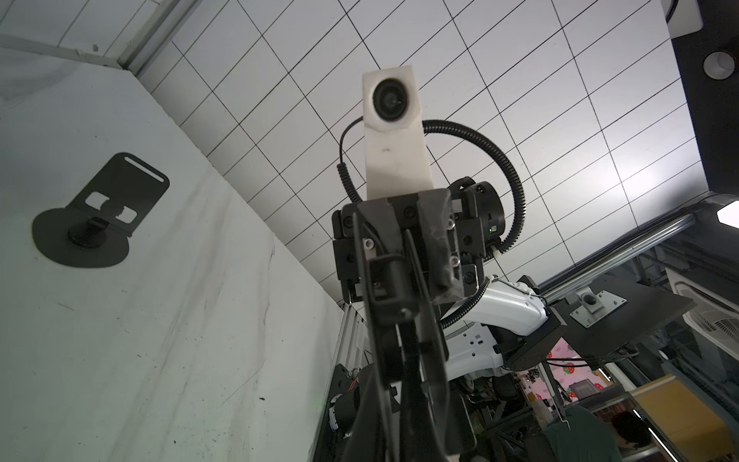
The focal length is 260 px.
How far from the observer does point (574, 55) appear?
0.539 metres

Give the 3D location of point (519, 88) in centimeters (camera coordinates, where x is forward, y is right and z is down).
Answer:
(56.4, 29.8, -29.3)

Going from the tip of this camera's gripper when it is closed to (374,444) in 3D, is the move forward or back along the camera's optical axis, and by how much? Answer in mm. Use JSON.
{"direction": "back", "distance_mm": 36}

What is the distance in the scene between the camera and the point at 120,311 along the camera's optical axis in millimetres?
317

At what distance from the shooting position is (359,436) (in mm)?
61

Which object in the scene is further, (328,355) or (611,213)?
(611,213)

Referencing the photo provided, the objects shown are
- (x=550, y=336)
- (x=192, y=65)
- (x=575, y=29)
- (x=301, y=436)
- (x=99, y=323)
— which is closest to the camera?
(x=99, y=323)

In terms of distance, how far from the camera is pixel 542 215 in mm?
660

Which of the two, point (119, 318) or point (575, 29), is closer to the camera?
point (119, 318)

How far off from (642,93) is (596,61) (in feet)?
0.415

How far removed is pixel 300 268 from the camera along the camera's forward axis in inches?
26.77

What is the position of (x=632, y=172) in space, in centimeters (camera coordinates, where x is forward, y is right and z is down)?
(61.5, 59.2, -13.4)

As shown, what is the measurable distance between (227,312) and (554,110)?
2.495ft

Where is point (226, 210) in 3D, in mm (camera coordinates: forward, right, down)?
(562, -339, -45)

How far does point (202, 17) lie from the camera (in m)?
0.536

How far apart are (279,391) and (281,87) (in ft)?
1.887

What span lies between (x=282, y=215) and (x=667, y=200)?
0.961 metres

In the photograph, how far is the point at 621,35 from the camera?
0.524m

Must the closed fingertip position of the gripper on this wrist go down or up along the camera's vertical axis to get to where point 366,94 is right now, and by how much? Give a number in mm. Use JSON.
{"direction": "up", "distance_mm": 129}

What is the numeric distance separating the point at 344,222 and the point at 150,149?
52.2 centimetres

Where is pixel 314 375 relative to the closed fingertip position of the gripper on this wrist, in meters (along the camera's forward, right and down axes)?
(0.429, -0.138, 0.221)

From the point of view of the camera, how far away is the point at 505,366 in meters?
0.417

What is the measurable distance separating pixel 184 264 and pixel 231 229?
5.41 inches

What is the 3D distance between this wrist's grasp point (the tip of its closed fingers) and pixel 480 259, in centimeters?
11.0

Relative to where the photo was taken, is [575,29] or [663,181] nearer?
[575,29]

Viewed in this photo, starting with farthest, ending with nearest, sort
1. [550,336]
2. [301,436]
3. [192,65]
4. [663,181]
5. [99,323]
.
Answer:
1. [663,181]
2. [192,65]
3. [301,436]
4. [550,336]
5. [99,323]

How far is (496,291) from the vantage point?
0.339m
